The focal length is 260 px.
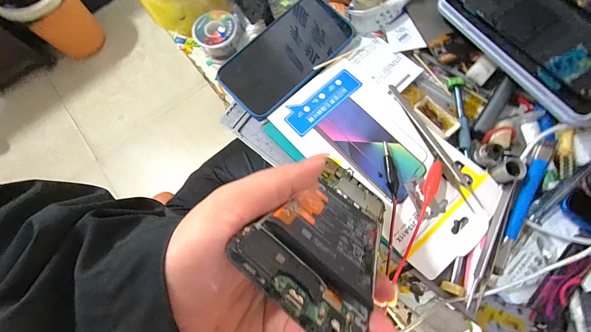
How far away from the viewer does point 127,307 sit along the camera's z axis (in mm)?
114

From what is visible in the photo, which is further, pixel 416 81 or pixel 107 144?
pixel 107 144

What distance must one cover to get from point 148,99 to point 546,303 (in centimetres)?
135.3

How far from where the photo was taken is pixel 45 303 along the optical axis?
0.116m

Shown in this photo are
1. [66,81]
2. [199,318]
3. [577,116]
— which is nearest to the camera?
[199,318]

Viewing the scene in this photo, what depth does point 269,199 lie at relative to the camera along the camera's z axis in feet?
0.445

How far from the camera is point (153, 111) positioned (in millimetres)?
1159

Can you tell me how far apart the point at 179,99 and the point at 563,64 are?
1191 millimetres

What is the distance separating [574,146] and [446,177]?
129mm

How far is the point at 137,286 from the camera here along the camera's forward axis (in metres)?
0.115

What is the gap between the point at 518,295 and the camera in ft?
0.787

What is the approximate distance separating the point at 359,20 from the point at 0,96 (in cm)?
162.8

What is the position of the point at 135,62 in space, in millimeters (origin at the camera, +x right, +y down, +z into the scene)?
(-760, -493, 1245)

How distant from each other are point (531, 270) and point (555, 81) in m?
0.183

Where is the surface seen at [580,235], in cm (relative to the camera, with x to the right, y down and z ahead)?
(26.0, 6.3, 23.8)

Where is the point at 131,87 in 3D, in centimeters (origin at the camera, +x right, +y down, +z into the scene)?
(-75.1, -35.9, 119.8)

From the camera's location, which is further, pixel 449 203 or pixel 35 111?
pixel 35 111

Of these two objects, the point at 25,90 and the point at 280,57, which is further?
the point at 25,90

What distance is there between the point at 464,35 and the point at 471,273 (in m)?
0.255

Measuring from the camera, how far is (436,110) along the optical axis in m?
0.287

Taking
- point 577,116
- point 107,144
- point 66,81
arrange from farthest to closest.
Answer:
1. point 66,81
2. point 107,144
3. point 577,116

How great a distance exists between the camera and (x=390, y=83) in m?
0.305

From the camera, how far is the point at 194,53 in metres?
0.343
